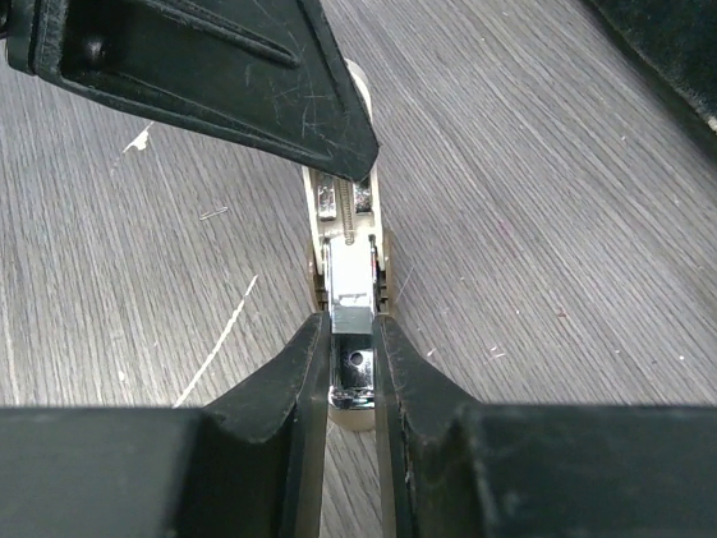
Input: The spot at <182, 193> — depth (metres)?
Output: 0.219 metres
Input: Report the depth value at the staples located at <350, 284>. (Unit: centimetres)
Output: 15.9 centimetres
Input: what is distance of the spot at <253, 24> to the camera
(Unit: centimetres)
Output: 11.6 centimetres
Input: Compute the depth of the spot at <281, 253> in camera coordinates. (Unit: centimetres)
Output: 20.2 centimetres
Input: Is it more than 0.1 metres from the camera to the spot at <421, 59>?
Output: Yes
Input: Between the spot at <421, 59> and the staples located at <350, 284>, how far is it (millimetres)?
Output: 141 millimetres
